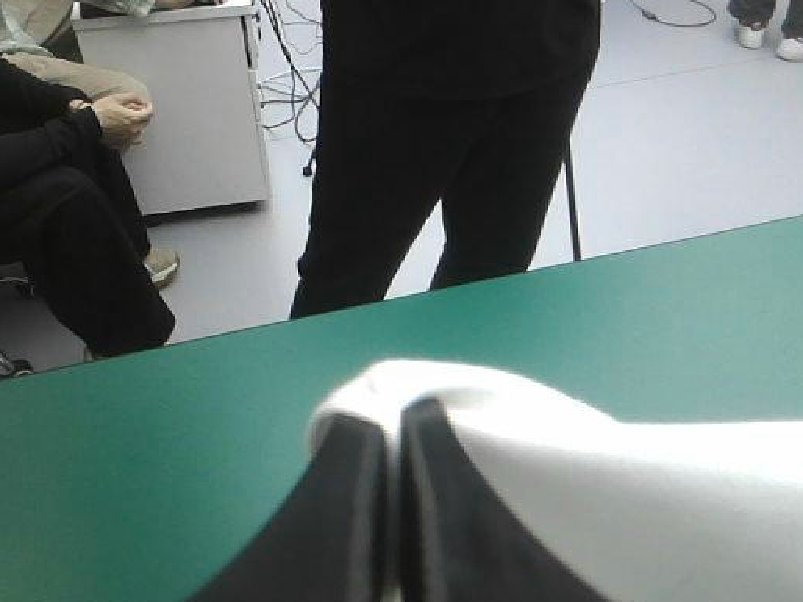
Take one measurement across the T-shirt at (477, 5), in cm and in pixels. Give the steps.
Actual size ~ 33.5 cm
Endpoints: (322, 5), (599, 5)
Apparent size = 599 - 322 = 277 px
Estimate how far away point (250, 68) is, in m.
2.028
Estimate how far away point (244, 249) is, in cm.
219.4
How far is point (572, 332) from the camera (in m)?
0.703
